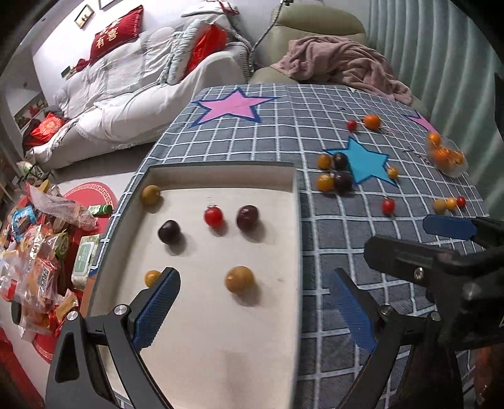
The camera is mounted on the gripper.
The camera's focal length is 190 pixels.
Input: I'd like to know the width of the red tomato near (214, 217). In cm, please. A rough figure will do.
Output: 2 centimeters
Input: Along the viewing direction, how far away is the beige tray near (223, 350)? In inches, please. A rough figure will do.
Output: 6 inches
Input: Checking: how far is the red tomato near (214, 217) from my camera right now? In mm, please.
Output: 208 millimeters
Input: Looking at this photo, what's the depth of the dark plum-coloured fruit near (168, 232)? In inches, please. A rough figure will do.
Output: 8 inches
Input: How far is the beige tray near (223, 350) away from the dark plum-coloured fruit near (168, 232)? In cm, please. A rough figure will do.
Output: 13 centimeters
